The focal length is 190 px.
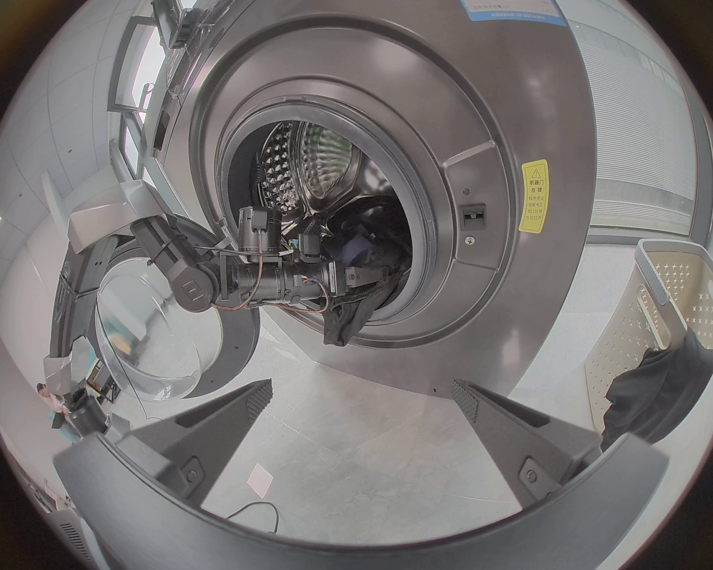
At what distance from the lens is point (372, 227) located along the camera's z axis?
1.735ft

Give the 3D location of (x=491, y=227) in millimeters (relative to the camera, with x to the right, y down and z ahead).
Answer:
(107, -46, 131)

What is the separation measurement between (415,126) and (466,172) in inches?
1.92

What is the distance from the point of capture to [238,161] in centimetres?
19.9

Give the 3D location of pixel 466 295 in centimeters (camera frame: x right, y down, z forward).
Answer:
(11.8, 1.1, 19.3)

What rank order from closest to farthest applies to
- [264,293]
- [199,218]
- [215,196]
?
1. [264,293]
2. [215,196]
3. [199,218]

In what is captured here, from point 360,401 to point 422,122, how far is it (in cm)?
56.5

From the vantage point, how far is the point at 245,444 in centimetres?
44.5

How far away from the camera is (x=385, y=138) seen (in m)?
0.12

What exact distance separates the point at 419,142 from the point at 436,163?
0.79 inches

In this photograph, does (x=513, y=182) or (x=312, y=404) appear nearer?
(x=513, y=182)

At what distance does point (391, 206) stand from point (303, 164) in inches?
10.40

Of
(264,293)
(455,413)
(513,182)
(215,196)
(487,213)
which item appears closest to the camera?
(513,182)

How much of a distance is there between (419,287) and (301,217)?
0.48 m

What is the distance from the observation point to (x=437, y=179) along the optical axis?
0.13m

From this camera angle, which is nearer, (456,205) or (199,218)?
(456,205)

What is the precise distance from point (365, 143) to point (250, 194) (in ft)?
0.81

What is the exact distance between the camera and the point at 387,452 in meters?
0.35

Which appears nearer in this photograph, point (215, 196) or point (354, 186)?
point (215, 196)

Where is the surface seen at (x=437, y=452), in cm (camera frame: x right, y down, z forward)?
(17.2, 35.7, 31.1)

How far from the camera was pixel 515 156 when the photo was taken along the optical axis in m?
0.09

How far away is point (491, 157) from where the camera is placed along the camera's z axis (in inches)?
3.87

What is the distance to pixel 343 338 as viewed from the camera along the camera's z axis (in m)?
0.29
